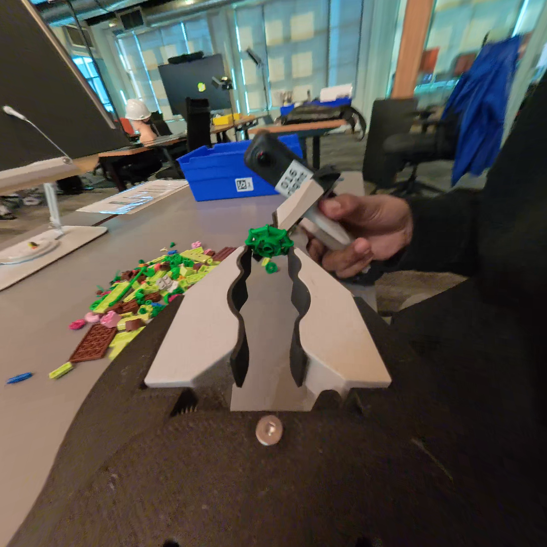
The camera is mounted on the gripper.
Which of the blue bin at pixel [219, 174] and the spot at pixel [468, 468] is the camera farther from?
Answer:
blue bin at pixel [219, 174]
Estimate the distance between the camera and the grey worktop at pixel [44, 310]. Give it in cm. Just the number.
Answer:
29.3
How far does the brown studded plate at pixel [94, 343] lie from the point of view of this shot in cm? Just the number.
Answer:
23.4
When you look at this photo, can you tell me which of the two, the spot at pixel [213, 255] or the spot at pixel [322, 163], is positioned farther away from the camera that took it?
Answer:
spot at pixel [322, 163]
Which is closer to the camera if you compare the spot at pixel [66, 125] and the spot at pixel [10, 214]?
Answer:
spot at pixel [66, 125]
